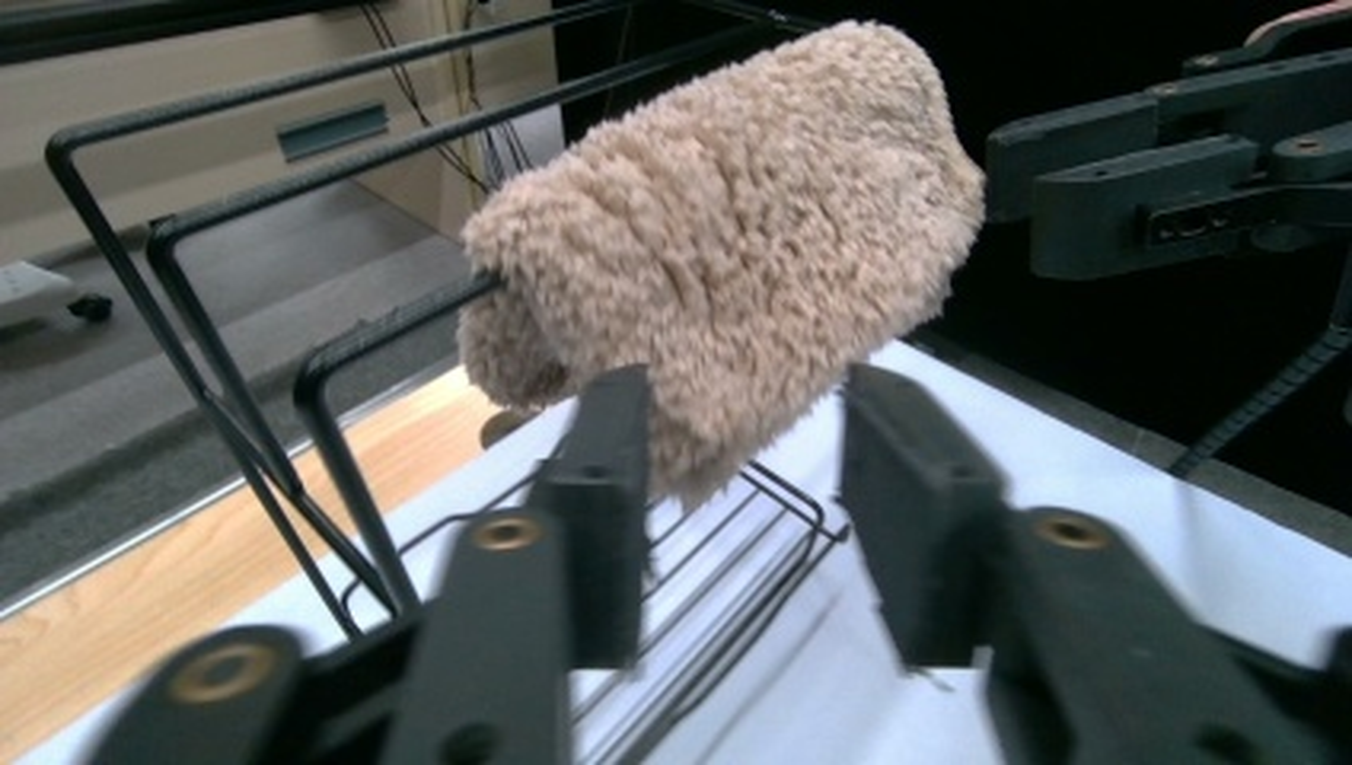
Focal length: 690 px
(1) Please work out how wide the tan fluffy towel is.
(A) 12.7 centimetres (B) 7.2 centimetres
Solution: (B)
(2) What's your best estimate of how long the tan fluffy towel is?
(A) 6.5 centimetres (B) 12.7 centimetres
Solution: (B)
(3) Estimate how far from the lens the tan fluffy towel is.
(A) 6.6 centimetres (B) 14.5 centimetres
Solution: (B)
